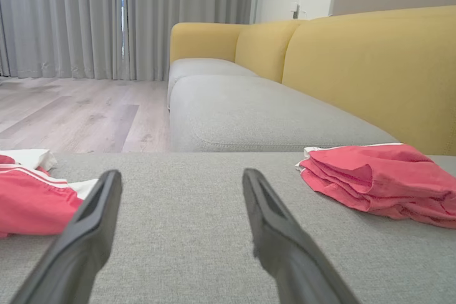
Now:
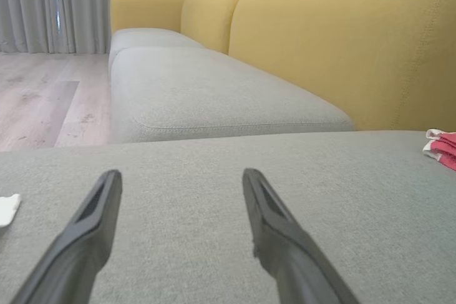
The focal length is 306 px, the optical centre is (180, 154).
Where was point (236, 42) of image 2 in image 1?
[289, 71]
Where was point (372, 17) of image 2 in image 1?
[423, 49]
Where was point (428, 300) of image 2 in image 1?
[444, 273]
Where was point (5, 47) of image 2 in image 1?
[76, 73]
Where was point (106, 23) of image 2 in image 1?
[166, 53]
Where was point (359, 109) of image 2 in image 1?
[411, 136]
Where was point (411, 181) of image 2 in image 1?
hidden
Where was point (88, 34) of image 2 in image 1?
[148, 63]
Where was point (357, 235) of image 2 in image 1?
[388, 225]
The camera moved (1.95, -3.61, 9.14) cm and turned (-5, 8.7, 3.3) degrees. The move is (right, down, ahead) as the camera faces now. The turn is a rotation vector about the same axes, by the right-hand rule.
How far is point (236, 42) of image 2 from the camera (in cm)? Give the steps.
Same point in image 1: (289, 71)
Lens distortion: small
Corrected for the turn = (289, 71) rotated by (5, -8.7, -3.3) degrees = (236, 41)
Shift in y = 41 - 42 = -1 px, too small to triangulate
Depth ~ 155.0 cm
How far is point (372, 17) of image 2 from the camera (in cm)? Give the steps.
Same point in image 1: (423, 49)
Lens distortion: too large to triangulate
Depth ~ 73.0 cm
